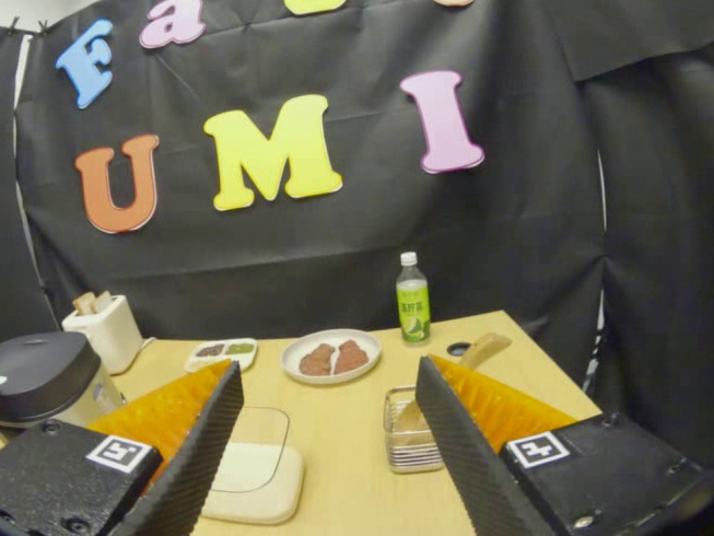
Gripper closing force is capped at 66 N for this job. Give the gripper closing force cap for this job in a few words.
66 N
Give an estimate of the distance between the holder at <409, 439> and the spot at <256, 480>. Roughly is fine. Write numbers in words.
nineteen centimetres
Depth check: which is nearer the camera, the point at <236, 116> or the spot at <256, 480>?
the spot at <256, 480>
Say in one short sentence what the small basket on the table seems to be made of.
The small basket seems to be made of metal wire.
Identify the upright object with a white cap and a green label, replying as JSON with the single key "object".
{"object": "bottle"}
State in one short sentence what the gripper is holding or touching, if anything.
The gripper's jaws are open and don't appear to be holding anything.
